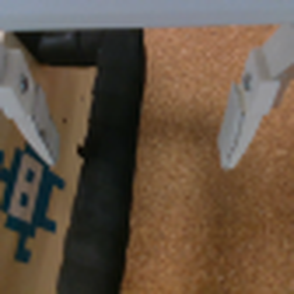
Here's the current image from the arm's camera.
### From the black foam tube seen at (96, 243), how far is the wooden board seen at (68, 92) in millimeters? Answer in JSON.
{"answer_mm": 162}

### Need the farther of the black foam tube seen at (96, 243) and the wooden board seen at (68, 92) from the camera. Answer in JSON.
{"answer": "wooden board"}

